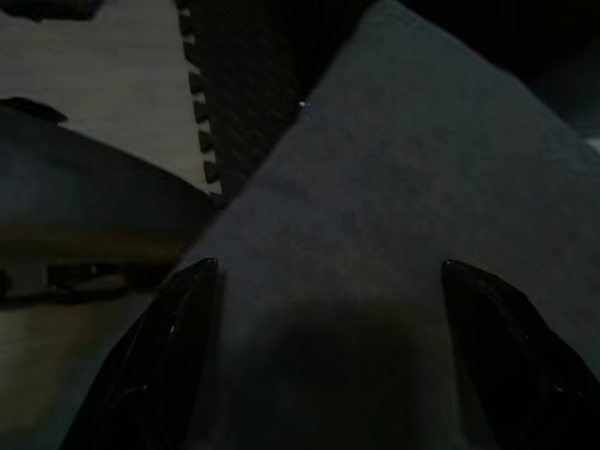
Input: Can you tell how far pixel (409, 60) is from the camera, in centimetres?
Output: Depth: 14 centimetres.
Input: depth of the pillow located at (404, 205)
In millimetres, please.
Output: It's roughly 123 millimetres from the lens.
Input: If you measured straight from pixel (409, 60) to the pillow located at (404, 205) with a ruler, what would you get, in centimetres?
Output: roughly 6 centimetres
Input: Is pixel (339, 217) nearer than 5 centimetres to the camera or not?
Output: no
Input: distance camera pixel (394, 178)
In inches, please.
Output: Estimated at 5 inches.
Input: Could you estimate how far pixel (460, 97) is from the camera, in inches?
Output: It's about 6 inches away.
